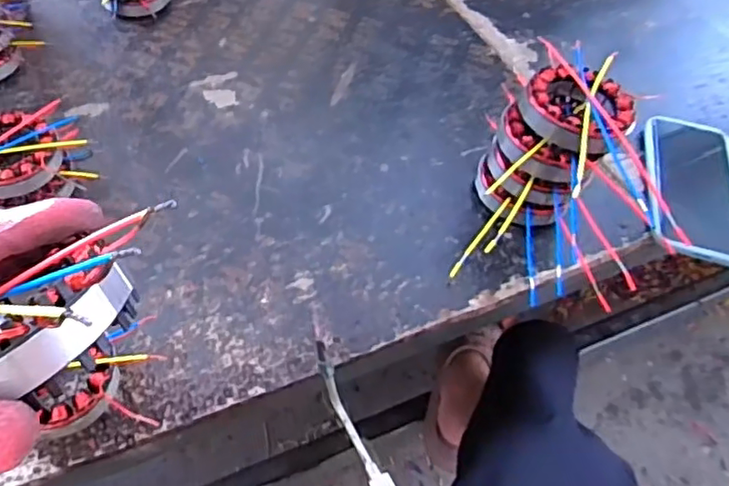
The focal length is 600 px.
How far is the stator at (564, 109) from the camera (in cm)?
50.3
